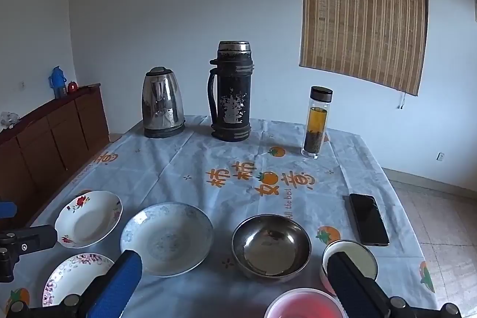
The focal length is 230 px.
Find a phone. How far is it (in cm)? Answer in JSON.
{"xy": [368, 219], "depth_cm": 46.3}
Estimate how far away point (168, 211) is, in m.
0.456
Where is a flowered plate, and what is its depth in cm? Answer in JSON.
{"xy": [93, 214], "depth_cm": 45.6}
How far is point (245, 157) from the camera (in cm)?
67.2
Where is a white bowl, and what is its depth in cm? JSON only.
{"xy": [171, 235], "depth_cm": 42.3}
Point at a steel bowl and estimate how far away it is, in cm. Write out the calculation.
Pixel: (270, 247)
Edge pixels: (231, 242), (310, 254)
Size in the image = √((310 - 231)² + (254 - 242)²) = 80 px
Physical size ≈ 12.9 cm
Distance from the camera = focal length × physical size / size in the image = 230 × 12.9 / 80 = 37.1 cm
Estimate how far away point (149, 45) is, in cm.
177.4
